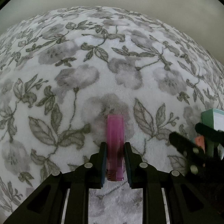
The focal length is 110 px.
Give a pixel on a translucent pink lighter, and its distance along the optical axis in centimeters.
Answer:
[115,137], 11.6 centimeters

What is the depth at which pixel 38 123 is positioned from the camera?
118 millimetres

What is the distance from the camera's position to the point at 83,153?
4.57 inches

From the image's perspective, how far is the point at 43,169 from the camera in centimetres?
10.3

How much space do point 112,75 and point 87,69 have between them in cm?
3.9

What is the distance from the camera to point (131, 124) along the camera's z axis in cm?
13.2

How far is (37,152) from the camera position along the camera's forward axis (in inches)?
4.25

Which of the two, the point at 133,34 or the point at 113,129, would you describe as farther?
the point at 133,34

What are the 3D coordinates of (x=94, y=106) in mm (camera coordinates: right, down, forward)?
(-22, -7, 133)

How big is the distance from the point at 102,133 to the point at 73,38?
7.38 inches

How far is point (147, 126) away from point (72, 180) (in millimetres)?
109

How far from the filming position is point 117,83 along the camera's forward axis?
14.5 cm

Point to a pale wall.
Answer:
[183, 13]

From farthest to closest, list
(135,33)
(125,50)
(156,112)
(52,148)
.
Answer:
(135,33), (125,50), (156,112), (52,148)

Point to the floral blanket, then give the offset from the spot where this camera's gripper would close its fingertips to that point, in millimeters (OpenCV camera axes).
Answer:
[80, 68], offset (-50, -108, 17)

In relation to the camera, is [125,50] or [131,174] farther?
[125,50]

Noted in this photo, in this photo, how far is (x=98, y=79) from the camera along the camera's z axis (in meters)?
0.143

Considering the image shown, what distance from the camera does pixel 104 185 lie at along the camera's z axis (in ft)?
0.355

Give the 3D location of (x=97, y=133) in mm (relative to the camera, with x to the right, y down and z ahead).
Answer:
(-18, 26, 124)

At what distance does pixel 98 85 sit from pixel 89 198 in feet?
0.498
